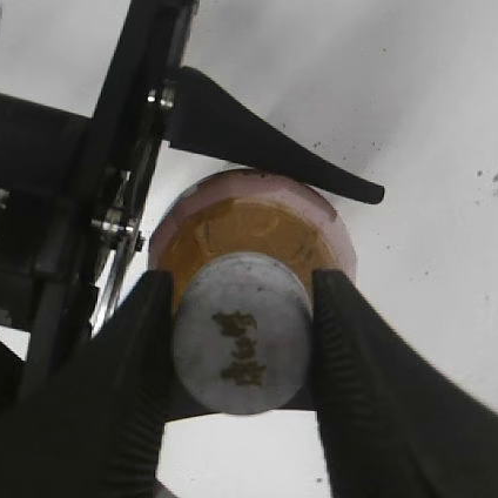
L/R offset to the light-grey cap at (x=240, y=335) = Left 0.1 centimetres.
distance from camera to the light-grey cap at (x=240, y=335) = 11.0 centimetres.
